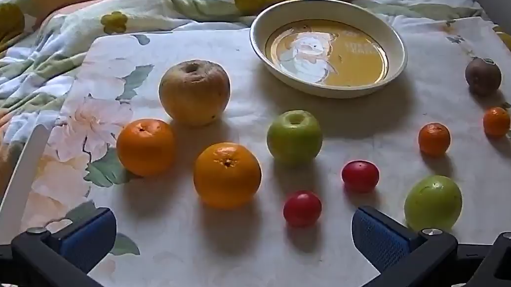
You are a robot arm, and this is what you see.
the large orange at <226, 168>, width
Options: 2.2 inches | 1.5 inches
2.2 inches
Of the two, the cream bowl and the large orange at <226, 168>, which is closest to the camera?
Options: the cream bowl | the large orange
the large orange
